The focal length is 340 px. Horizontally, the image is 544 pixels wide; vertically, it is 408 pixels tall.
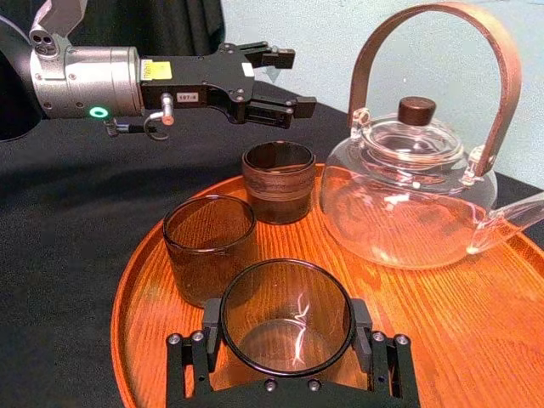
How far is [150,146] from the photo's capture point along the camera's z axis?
0.510 meters

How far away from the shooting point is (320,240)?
313 millimetres

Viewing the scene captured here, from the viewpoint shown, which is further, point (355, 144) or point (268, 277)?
point (355, 144)

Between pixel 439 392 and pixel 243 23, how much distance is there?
0.882 m

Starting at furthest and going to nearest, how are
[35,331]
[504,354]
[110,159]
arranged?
1. [110,159]
2. [35,331]
3. [504,354]

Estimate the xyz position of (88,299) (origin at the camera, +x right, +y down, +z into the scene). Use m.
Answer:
(-0.147, 0.072, 0.263)

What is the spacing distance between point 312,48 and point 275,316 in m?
0.599

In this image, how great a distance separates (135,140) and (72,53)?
272 mm

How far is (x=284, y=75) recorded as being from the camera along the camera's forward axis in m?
0.769

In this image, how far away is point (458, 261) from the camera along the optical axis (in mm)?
286

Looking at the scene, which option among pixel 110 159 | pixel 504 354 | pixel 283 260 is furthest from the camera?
pixel 110 159

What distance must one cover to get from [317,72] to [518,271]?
523 millimetres

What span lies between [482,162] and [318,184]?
0.183 meters

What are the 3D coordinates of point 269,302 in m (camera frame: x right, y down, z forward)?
(-0.003, 0.056, 0.200)

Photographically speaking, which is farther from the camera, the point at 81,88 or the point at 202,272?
the point at 81,88

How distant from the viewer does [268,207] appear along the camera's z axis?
0.324m

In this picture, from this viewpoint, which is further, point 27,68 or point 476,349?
point 27,68

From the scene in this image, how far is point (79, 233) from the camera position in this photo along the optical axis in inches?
13.19

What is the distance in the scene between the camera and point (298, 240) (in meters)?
0.313

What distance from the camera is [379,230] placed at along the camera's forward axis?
26.5 centimetres

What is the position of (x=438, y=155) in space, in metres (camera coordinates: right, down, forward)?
(0.123, -0.040, 0.249)

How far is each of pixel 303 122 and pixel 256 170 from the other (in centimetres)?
30.6

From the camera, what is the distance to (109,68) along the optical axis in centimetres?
27.1
